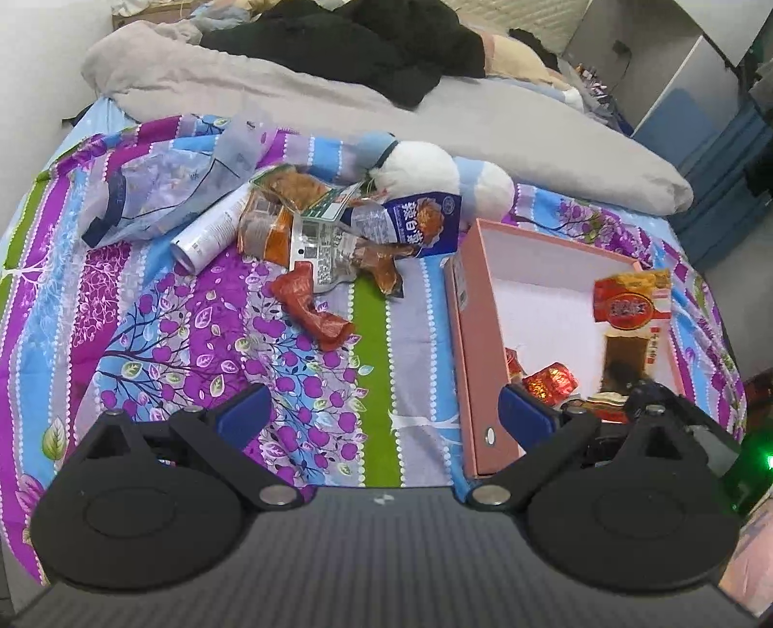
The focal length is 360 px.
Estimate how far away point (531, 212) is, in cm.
66.9
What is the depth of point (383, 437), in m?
0.405
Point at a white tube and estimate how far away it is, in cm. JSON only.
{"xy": [212, 226], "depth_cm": 43.6}
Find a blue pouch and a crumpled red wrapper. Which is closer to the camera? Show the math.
Blue pouch: pixel (415, 222), depth ≈ 52.2 cm
Crumpled red wrapper: pixel (310, 311), depth ≈ 44.3 cm
Depths: 44.3 < 52.2
Closer: crumpled red wrapper
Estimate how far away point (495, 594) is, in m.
0.036
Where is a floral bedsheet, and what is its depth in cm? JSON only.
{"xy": [193, 329], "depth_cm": 40.0}
